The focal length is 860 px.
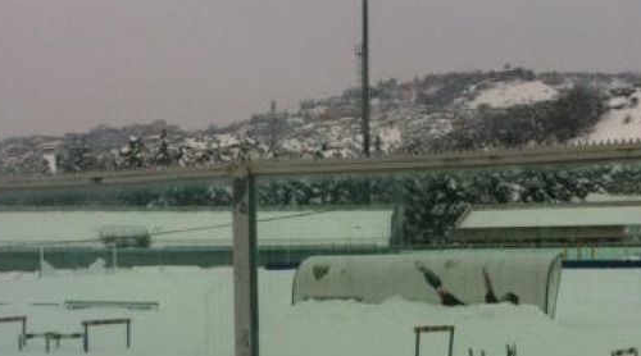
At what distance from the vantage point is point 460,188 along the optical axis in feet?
10.8

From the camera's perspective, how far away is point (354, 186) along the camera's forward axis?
10.8ft

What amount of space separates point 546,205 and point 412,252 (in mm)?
539

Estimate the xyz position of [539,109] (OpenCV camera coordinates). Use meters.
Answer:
(18.67, -5.86, 73.83)

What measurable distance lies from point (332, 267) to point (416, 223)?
65cm

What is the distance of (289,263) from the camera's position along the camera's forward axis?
353 centimetres

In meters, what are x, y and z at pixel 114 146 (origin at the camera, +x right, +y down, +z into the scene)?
(-14.53, -2.21, 60.56)

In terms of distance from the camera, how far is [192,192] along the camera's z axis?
356 centimetres

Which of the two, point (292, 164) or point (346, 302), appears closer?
point (292, 164)

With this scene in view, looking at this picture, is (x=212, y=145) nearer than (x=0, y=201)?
No

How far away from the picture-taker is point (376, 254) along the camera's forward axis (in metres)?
3.45

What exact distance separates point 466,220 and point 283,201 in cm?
74

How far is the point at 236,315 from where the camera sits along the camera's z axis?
323 centimetres

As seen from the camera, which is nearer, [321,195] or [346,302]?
[321,195]

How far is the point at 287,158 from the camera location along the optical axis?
10.9ft

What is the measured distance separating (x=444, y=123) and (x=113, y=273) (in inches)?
2752

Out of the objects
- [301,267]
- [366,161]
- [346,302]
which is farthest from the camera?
[346,302]

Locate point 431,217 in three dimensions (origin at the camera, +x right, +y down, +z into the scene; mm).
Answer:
(433, 153, 3381)

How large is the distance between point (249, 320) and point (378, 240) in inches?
23.9

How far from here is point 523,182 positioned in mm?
3211

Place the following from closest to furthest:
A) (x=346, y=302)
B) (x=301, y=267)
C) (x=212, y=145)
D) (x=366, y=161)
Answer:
1. (x=366, y=161)
2. (x=301, y=267)
3. (x=346, y=302)
4. (x=212, y=145)

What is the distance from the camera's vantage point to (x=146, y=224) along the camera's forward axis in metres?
3.62

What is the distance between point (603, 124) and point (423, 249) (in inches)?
3088
